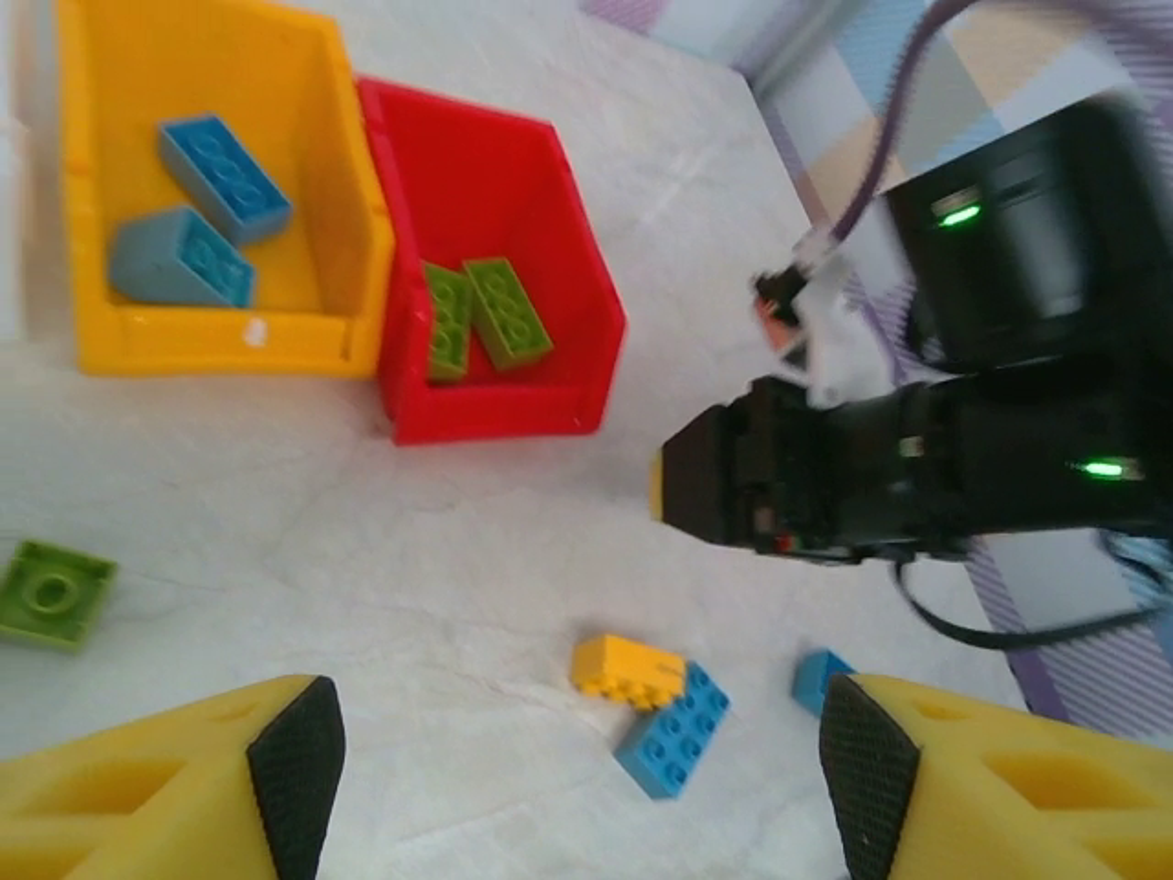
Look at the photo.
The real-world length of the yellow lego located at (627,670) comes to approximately 0.057m.
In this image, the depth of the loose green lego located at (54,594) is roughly 0.249m.
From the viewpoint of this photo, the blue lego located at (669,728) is 0.352m away.
